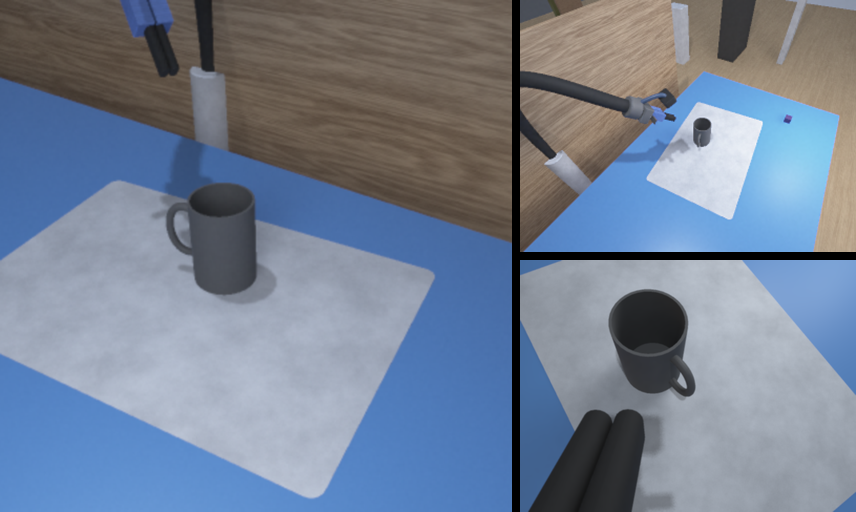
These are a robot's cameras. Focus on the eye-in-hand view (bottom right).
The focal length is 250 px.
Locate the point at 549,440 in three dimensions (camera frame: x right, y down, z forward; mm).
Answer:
(-171, 67, 312)

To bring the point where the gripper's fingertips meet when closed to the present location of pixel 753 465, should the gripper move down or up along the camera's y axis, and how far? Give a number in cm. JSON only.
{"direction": "down", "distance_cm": 8.5}

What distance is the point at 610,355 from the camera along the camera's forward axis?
14.12 inches

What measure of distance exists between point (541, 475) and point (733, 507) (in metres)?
0.232

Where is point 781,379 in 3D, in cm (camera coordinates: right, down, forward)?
(13.8, -1.0, 37.1)

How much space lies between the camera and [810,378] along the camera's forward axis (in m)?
0.376

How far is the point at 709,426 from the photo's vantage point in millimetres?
337

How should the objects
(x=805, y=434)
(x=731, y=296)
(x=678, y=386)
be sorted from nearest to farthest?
1. (x=678, y=386)
2. (x=805, y=434)
3. (x=731, y=296)

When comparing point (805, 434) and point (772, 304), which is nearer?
point (805, 434)

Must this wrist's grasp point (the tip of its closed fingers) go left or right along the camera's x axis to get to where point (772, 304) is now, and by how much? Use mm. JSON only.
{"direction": "right", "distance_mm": 170}

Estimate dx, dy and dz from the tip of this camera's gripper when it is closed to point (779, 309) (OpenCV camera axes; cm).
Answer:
(18.1, -14.3, 30.8)

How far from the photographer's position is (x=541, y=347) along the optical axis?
1.157 ft

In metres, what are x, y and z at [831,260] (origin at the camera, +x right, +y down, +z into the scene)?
(0.265, -0.232, 0.465)

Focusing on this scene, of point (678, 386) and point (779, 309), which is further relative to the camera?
point (779, 309)

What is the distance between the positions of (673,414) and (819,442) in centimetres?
20.3

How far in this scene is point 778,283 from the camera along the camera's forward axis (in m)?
0.434

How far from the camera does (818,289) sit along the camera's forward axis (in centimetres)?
43.8

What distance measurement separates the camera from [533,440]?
0.311 meters

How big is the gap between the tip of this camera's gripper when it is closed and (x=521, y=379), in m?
0.299

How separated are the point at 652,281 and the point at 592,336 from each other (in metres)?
0.135

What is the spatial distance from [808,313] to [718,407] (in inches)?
8.94

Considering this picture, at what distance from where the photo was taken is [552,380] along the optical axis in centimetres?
33.8

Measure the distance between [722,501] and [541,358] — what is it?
30.5 cm

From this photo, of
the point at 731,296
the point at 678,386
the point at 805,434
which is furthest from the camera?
the point at 731,296

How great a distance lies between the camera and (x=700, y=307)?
1.316ft

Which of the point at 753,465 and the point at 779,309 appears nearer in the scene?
the point at 753,465

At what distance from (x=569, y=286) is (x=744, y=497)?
39.5 centimetres
